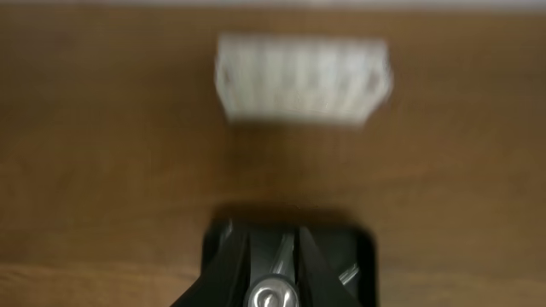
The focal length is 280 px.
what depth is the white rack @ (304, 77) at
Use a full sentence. The camera sees the white rack @ (304, 77) at a depth of 28.6 cm.
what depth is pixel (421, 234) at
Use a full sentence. The camera sees pixel (421, 234) at a depth of 32.8 cm.
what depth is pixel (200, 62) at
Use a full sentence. The camera sees pixel (200, 62) at a depth of 38.9 cm.
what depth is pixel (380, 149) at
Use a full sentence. The camera sees pixel (380, 149) at a depth of 35.5 cm.
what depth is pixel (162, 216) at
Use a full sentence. The camera sees pixel (162, 216) at a depth of 33.7 cm.
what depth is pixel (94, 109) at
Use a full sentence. The camera sees pixel (94, 109) at a depth of 37.5 cm.
